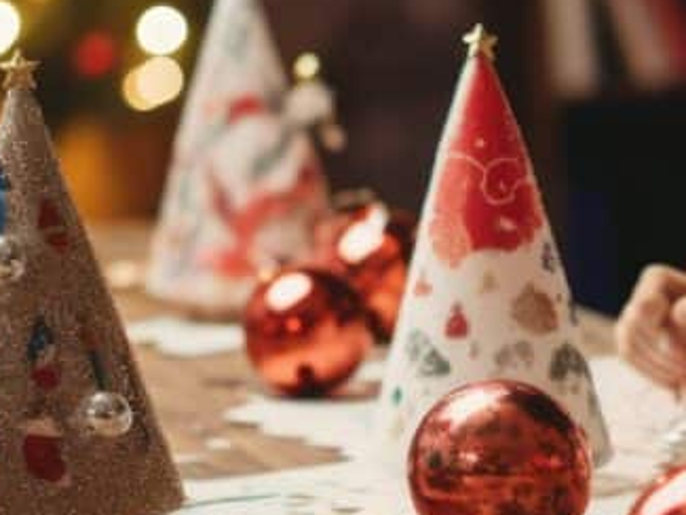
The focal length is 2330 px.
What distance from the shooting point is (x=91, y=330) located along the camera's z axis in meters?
1.35

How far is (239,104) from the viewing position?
220cm

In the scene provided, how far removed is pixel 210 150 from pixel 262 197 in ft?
0.21

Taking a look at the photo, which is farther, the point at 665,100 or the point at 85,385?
the point at 665,100

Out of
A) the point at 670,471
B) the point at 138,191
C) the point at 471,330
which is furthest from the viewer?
the point at 138,191

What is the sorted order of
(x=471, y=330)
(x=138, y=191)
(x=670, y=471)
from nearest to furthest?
(x=670, y=471)
(x=471, y=330)
(x=138, y=191)

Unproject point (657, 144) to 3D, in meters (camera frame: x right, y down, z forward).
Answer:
(0.57, -0.21, 4.20)

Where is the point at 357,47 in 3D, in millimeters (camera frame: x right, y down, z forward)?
(27, -374, 4186)

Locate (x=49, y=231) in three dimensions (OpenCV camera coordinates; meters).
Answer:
(-0.17, -0.02, 1.36)

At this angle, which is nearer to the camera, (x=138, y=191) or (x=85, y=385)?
(x=85, y=385)

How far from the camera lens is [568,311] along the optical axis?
154 centimetres

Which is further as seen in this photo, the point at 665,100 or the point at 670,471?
the point at 665,100

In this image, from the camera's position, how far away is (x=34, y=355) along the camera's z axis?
1335mm

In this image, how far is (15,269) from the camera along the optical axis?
1.34m

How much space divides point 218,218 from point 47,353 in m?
0.89

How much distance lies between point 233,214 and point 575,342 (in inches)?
28.5

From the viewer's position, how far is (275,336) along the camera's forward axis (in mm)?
1826

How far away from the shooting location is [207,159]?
2.20m

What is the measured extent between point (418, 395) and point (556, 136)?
2484 millimetres

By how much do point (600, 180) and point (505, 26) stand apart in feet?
1.10

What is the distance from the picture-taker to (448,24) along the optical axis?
13.8ft

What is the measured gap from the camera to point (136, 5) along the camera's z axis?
346 centimetres

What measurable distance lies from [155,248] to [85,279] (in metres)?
0.98
